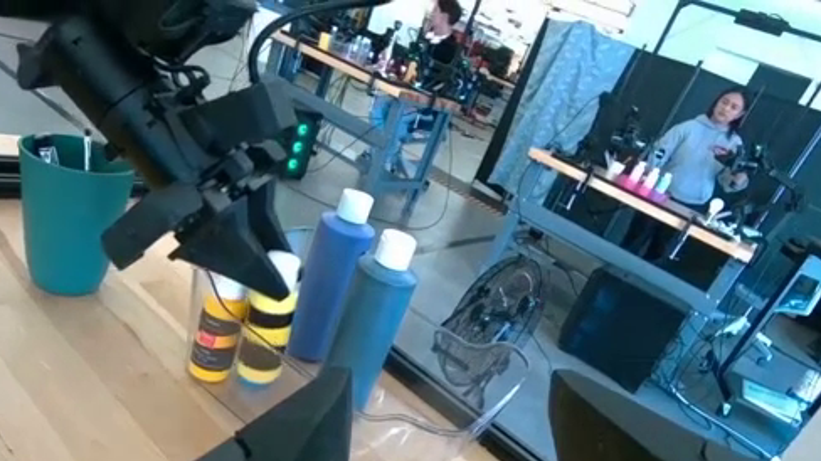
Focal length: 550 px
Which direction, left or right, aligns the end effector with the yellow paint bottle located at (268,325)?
left
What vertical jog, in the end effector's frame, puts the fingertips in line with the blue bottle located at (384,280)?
down: 6.9 centimetres
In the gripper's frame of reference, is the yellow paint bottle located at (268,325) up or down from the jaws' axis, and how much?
down: 10.3 centimetres
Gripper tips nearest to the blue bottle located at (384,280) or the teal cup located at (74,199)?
the blue bottle
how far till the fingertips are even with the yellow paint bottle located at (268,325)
26.9 centimetres
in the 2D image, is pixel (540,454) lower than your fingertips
yes
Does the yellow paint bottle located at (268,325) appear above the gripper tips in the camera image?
yes
